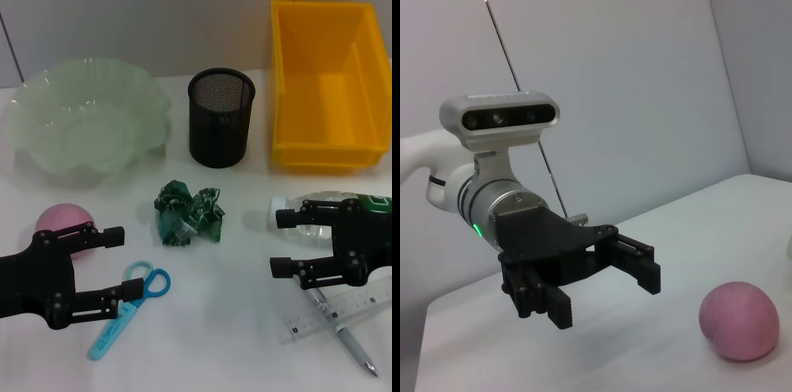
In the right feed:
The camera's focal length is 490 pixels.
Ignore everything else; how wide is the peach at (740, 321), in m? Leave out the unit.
0.062
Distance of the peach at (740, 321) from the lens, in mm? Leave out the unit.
401
